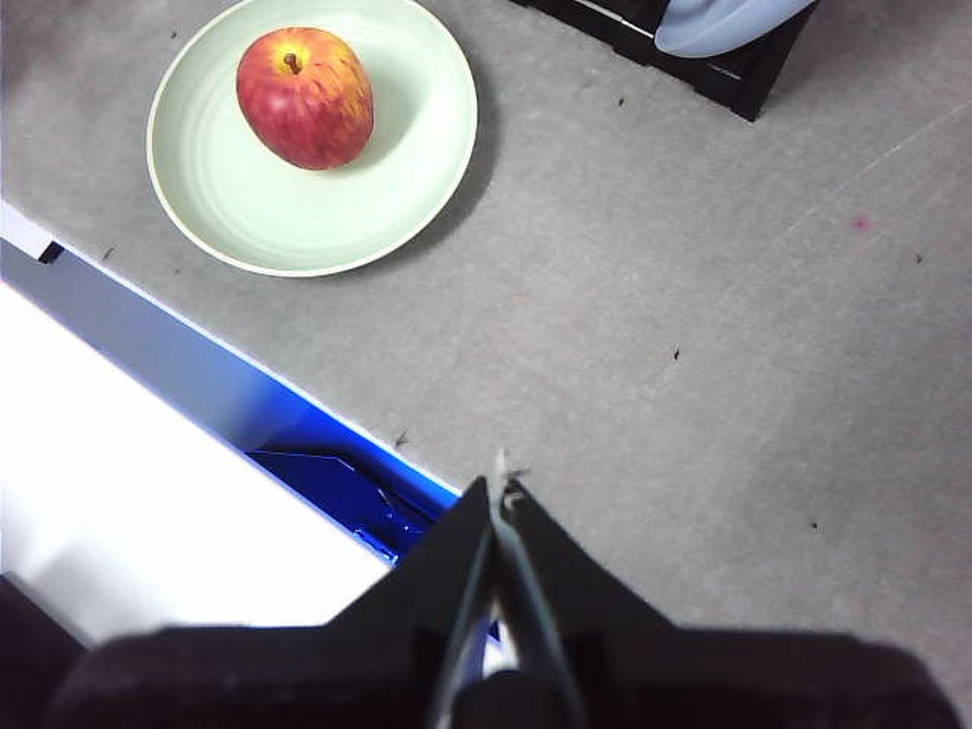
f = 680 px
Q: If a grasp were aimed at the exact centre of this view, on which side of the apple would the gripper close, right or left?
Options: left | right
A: right
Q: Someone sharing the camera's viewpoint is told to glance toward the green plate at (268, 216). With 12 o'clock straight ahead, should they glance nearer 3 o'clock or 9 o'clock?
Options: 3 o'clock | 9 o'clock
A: 9 o'clock
